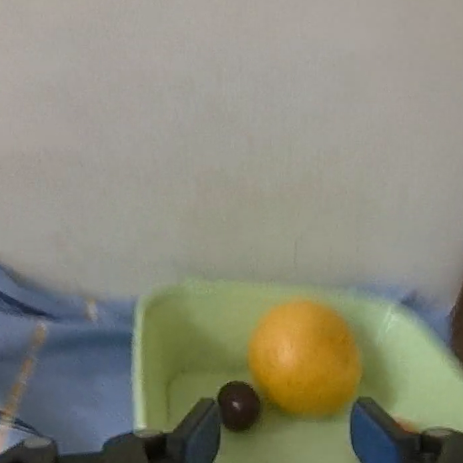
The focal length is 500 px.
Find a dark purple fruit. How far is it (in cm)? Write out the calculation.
Position in the image: (241, 406)
Edge pixels: (235, 381), (245, 430)
Span in the image = √((245 − 235)² + (430 − 381)²) = 50 px
Physical span ≈ 2.5 cm
Distance from the camera = focal length × physical span / span in the image = 500 × 2.5 / 50 = 25.0 cm
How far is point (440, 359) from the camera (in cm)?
27.5
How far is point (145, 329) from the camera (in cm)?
22.1
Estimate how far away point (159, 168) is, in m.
0.26
